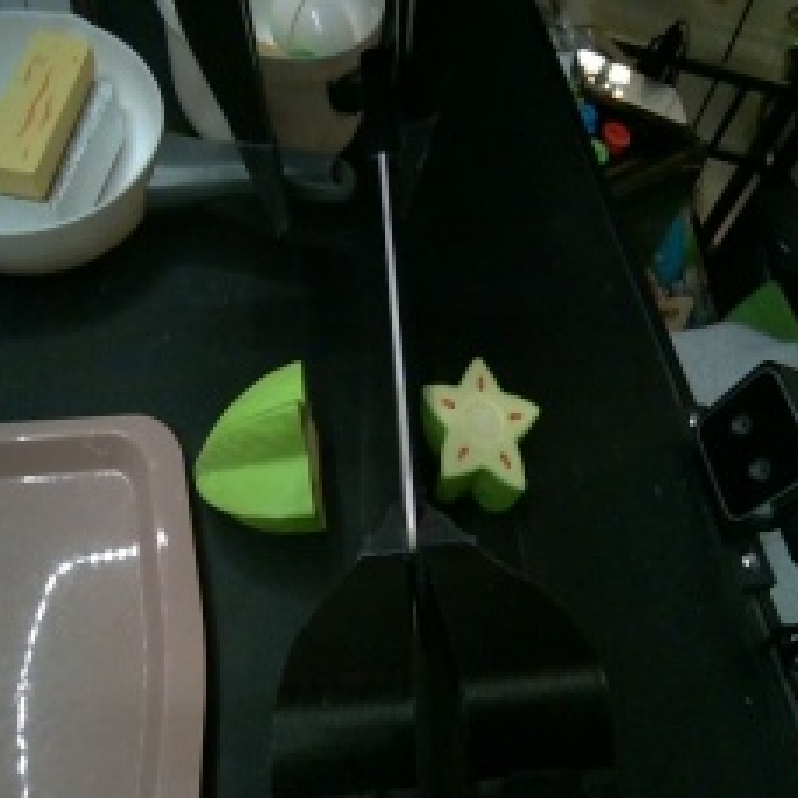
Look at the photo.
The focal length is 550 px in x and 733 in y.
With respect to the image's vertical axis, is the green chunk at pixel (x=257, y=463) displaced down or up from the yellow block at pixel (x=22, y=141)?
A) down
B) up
A) down
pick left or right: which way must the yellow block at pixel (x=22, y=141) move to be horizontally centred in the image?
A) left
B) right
B) right
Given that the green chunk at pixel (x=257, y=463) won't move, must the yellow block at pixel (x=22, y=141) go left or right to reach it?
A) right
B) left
A) right
